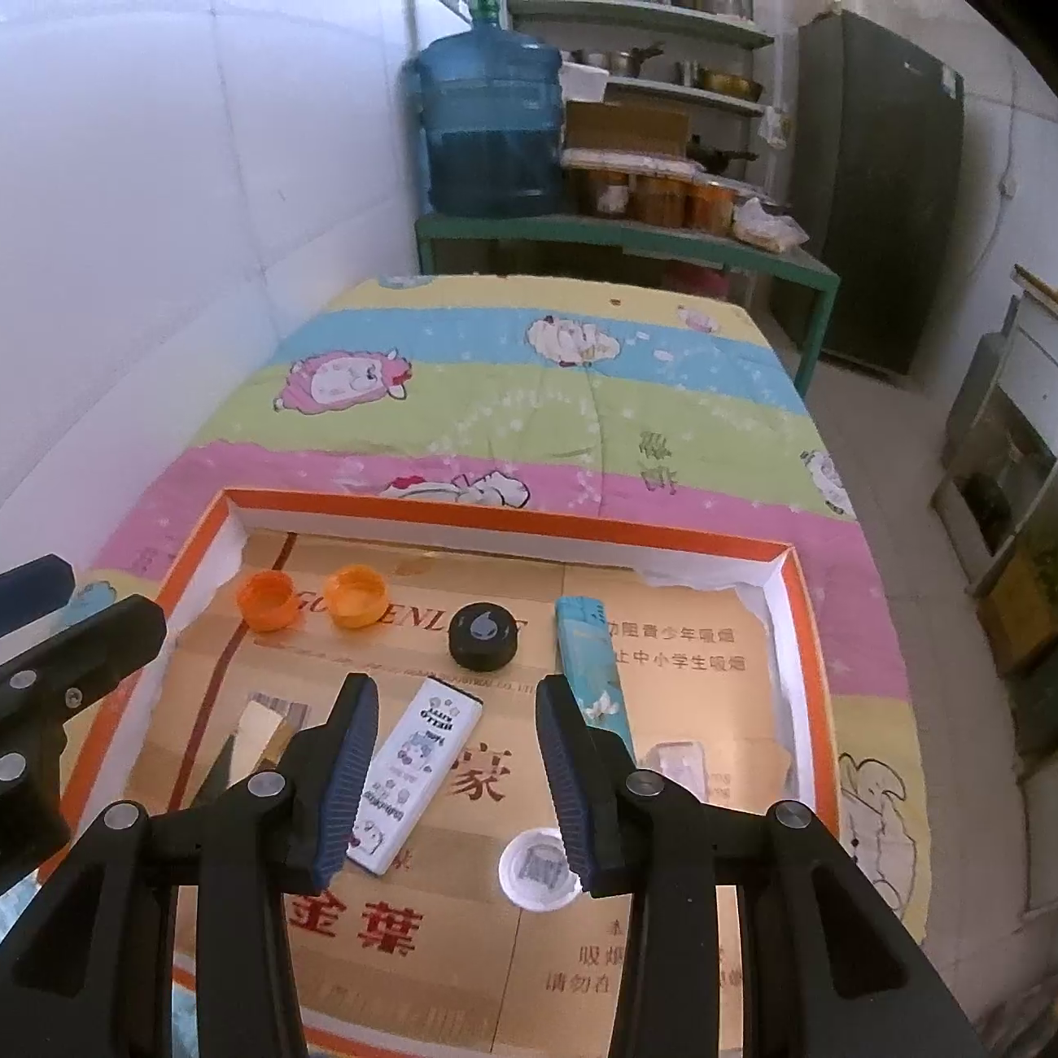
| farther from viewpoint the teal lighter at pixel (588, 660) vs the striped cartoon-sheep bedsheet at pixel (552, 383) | striped cartoon-sheep bedsheet |
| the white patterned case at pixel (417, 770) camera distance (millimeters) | 170 |
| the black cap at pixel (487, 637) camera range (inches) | 8 |
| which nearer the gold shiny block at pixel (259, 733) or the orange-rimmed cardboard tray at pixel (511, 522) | gold shiny block |
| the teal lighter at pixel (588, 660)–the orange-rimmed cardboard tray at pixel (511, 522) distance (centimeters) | 7 |
